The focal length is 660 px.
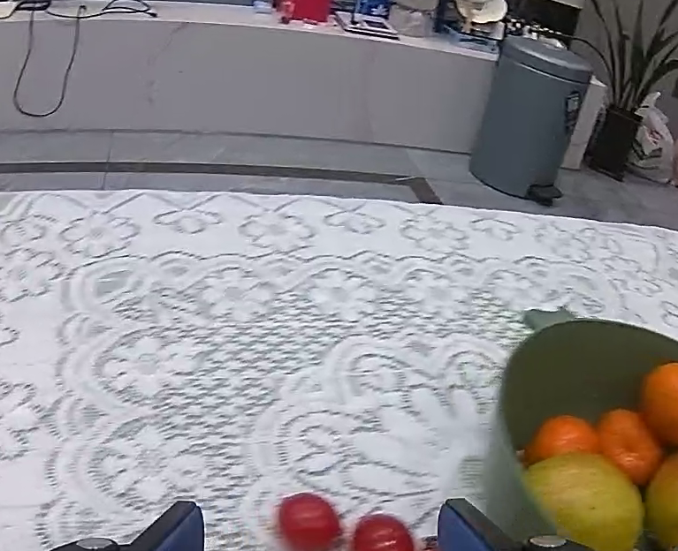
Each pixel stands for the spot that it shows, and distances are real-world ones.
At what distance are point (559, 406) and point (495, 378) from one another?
0.266ft

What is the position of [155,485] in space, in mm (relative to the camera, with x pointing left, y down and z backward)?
(91, 102, -305)

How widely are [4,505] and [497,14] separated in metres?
1.935

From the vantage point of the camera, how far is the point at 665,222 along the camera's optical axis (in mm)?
1890

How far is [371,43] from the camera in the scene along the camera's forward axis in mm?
1689

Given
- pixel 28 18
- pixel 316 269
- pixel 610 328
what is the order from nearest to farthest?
pixel 610 328 < pixel 316 269 < pixel 28 18

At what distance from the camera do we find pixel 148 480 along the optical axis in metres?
0.306

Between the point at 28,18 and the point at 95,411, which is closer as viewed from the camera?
the point at 95,411

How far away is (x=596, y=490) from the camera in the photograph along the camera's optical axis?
273 millimetres

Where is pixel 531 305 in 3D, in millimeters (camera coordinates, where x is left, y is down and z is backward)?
(-155, 22, -517)

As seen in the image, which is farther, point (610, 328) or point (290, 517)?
point (610, 328)

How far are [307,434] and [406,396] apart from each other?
0.072 metres

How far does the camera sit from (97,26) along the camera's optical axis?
1.486 m

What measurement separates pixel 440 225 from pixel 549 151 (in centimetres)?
124.6

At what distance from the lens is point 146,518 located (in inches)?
11.28

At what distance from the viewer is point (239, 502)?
1.005ft

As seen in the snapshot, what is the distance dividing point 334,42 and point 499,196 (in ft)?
1.966

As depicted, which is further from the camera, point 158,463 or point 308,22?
point 308,22

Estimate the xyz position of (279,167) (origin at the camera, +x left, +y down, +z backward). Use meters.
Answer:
(0.145, -0.270, -1.622)

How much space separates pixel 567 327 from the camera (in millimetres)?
342

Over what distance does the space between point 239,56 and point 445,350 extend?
1.377 metres

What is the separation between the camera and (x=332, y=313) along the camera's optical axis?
45.2 cm

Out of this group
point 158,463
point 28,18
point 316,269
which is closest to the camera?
point 158,463
